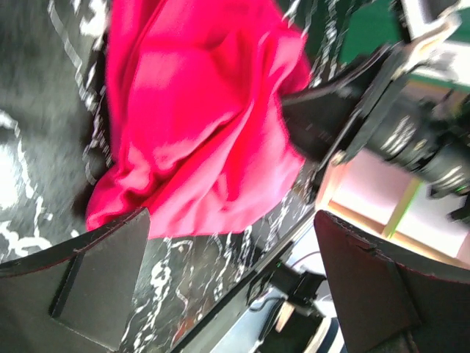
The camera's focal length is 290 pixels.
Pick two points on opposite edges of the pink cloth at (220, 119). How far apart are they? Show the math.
True span ≈ 12.8 cm
Edge pixels: (110, 112), (283, 123)
Apparent span = √((283 − 110)² + (123 − 112)²) = 173 px
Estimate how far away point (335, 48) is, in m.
0.441
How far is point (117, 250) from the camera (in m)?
0.109
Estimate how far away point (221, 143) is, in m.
0.202
